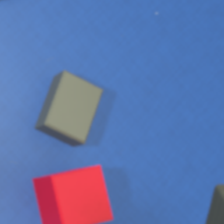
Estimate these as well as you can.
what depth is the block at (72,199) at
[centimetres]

29 cm.

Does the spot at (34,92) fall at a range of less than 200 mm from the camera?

Nope.

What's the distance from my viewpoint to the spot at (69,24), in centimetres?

Close to 35 cm.

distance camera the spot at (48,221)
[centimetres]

I'd say 31 cm.

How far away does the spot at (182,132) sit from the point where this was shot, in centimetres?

38 cm from the camera.

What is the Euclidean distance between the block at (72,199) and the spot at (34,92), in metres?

My estimate is 0.08 m.

